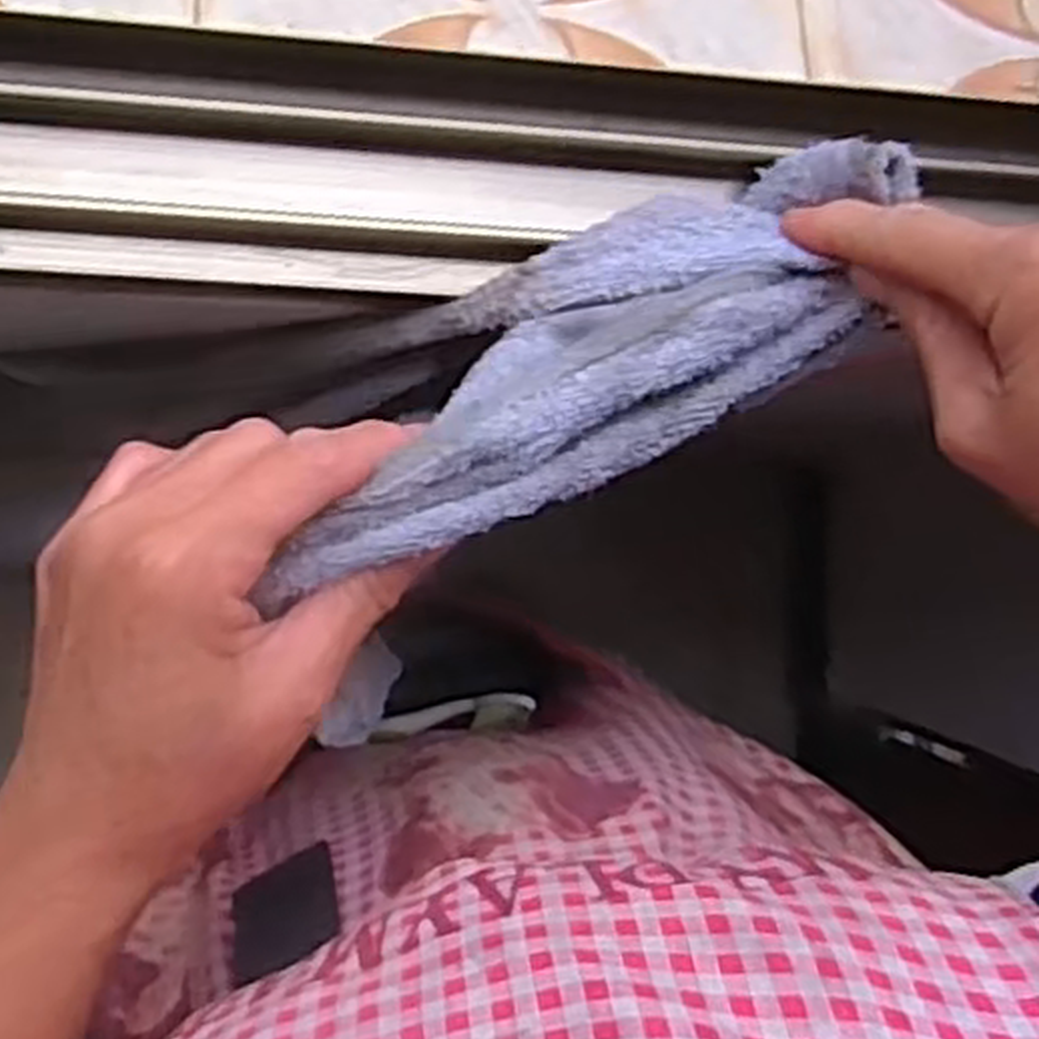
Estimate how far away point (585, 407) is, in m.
0.31
